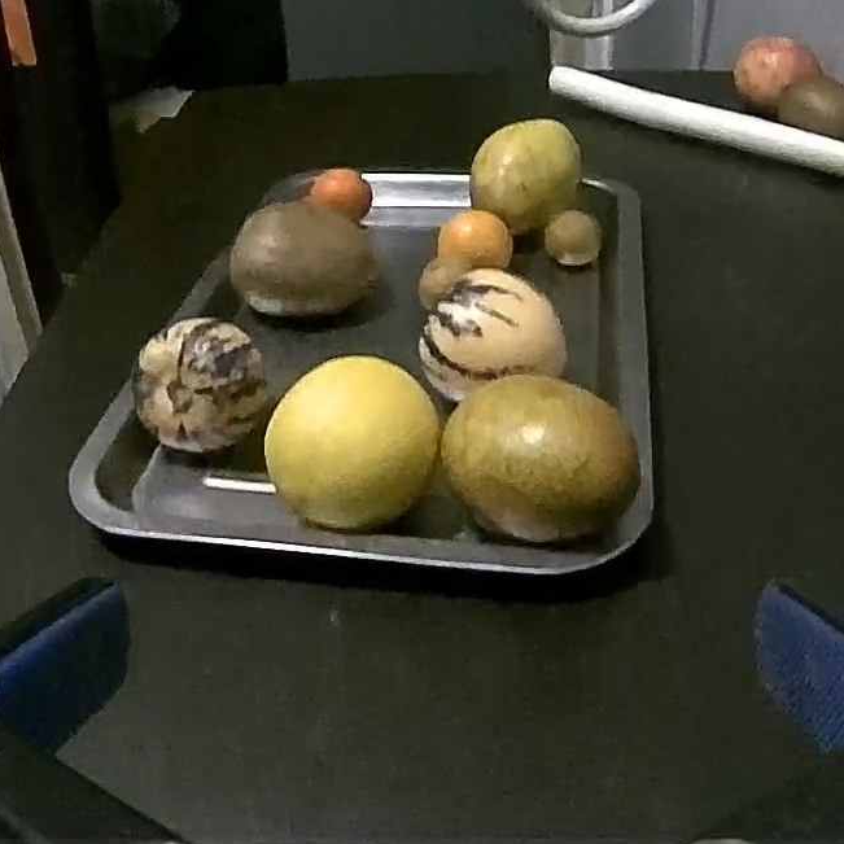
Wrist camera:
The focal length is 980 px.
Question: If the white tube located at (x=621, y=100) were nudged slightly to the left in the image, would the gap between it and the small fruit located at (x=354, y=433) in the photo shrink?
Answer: yes

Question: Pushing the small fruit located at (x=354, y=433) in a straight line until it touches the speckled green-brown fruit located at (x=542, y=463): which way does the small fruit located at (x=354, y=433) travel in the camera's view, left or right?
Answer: right

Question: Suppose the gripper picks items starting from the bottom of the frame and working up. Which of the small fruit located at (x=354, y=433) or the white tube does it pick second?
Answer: the white tube

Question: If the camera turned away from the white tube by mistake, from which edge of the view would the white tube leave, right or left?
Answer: right

